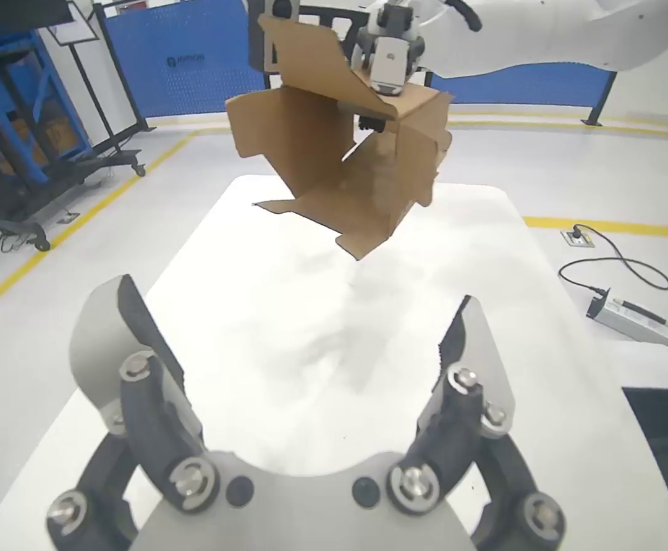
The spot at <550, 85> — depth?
254.5 cm
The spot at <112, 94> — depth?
273.5 cm
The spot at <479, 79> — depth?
259.5 cm
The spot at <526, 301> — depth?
41.4 cm
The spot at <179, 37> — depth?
253.8 cm
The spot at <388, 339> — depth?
36.1 cm
